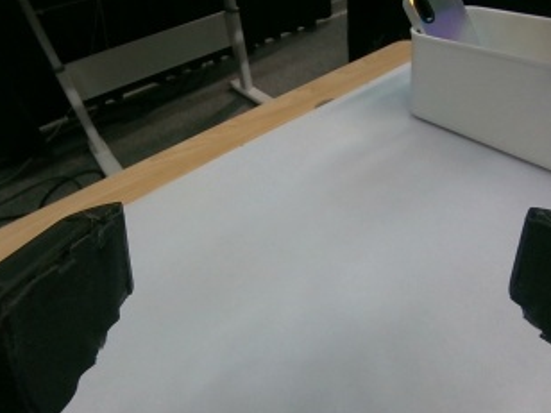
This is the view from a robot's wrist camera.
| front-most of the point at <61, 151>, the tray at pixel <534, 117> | The tray at pixel <534, 117> |
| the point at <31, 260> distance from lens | 7 cm |
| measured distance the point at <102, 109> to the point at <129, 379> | 203 cm |
